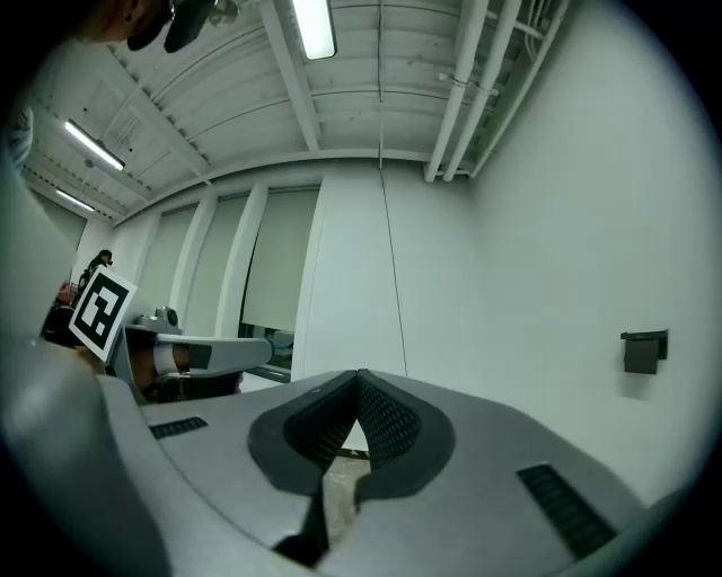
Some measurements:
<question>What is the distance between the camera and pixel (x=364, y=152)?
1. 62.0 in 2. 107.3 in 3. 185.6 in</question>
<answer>1</answer>
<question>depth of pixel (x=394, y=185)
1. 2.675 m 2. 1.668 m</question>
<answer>2</answer>
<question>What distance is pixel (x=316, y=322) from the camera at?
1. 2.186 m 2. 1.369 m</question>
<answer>2</answer>
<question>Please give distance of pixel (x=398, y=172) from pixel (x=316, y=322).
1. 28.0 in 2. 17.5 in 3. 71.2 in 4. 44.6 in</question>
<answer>3</answer>
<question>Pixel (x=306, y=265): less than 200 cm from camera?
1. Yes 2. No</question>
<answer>1</answer>
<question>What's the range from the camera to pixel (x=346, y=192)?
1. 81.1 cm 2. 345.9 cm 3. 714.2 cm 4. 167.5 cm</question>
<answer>4</answer>
